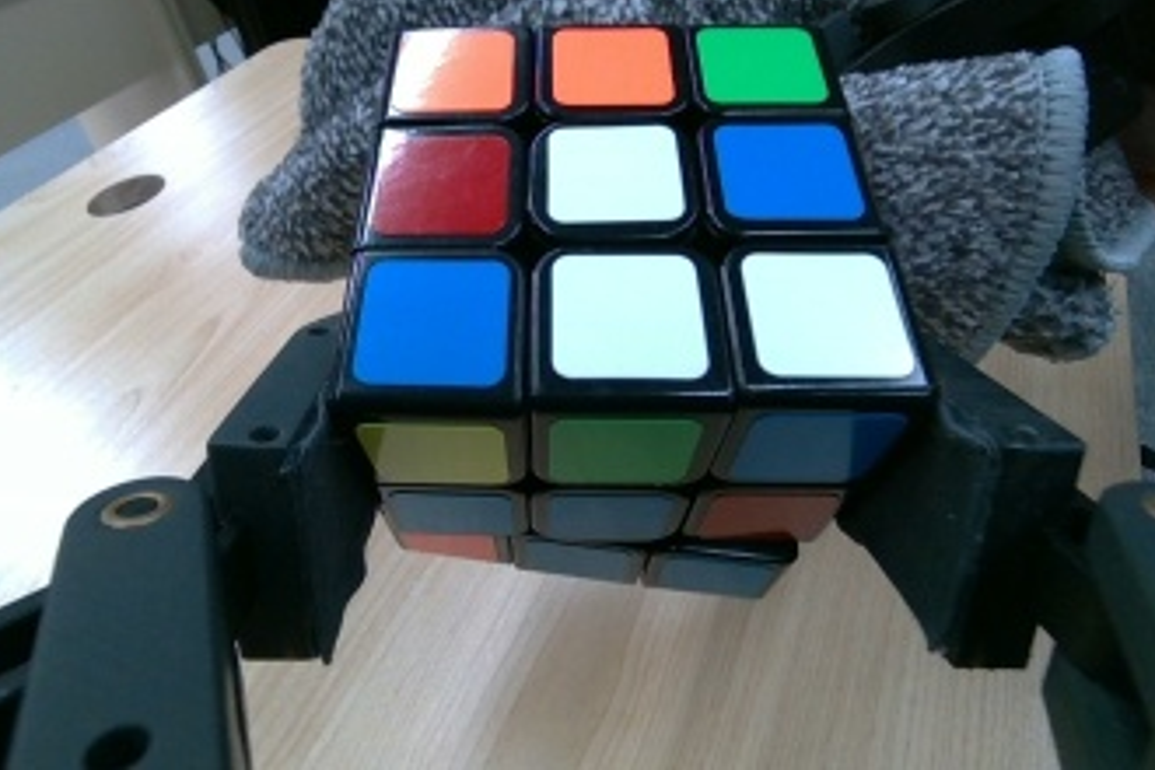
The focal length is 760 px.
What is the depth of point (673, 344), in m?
0.079
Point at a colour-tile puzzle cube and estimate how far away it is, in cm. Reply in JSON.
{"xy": [631, 383], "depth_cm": 7.7}
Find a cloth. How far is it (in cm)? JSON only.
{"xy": [1016, 215], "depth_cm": 12.5}
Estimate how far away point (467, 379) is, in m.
0.078
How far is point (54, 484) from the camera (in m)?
0.288
